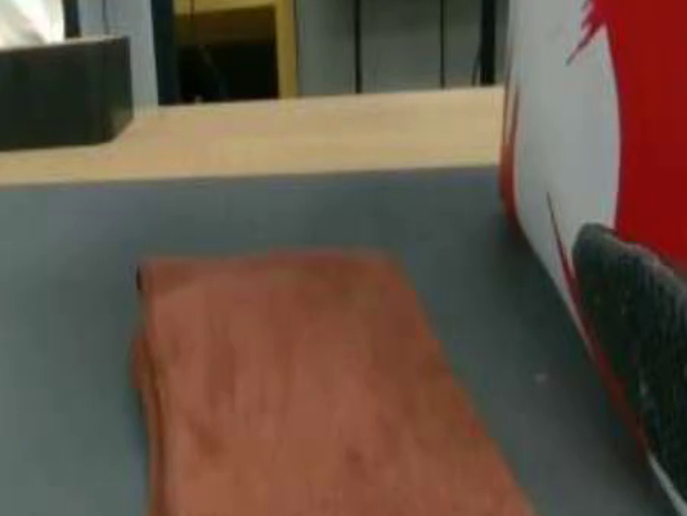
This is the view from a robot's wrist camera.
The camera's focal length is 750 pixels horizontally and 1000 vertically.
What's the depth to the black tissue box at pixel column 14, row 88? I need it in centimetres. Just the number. 70.0
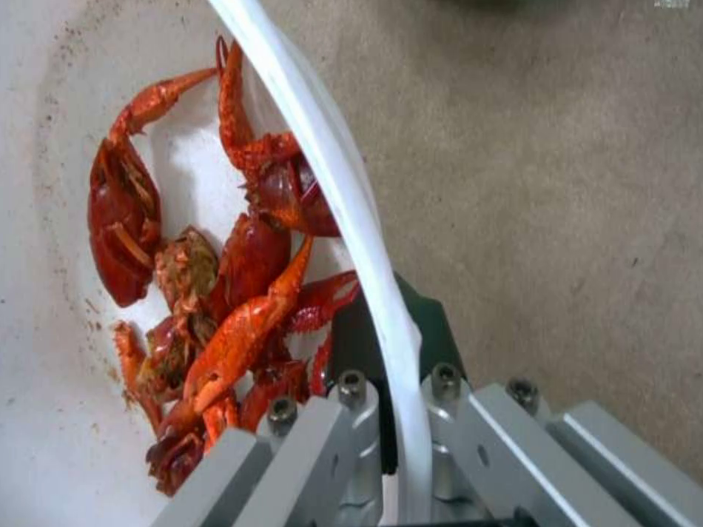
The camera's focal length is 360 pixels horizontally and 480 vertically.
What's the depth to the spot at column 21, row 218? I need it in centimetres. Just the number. 18.6
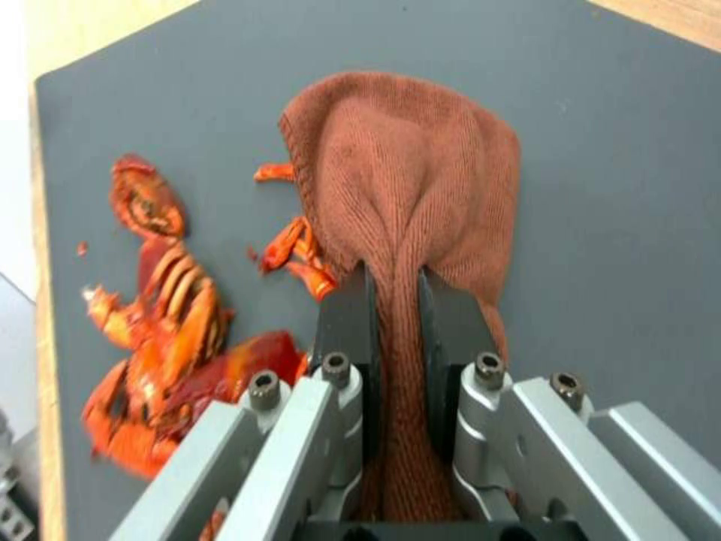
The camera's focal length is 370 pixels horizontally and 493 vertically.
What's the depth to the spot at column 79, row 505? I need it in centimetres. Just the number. 14.8
